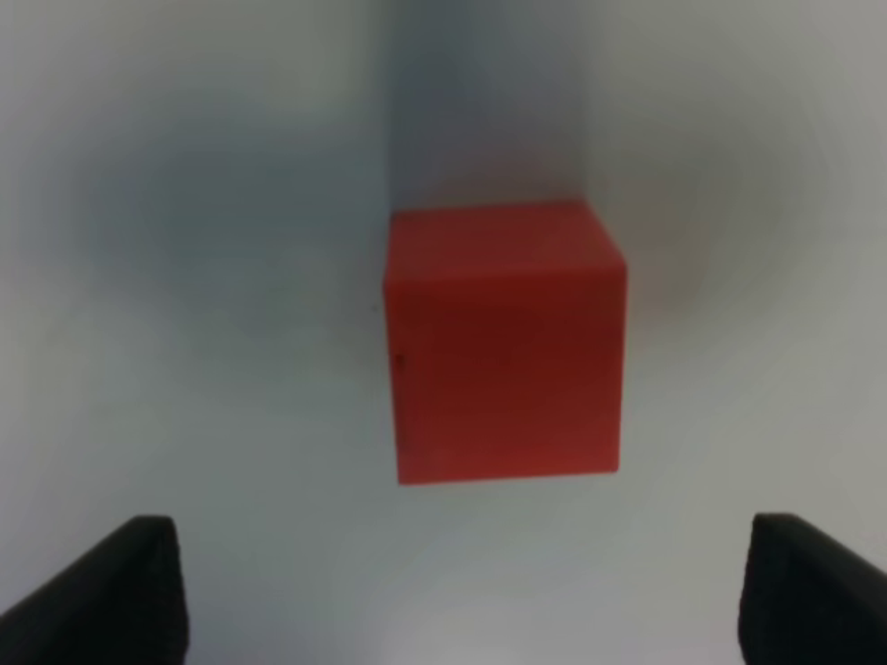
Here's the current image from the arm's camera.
1. What forward advance puts the fingertips level with the red cube located at (506, 294)?
[a] 3.1 cm
[b] 6.6 cm
[c] 14.4 cm
[d] 1.4 cm
[a]
2. How far to the side of the end effector does the red cube located at (506, 294) lie?
0.6 cm to the right
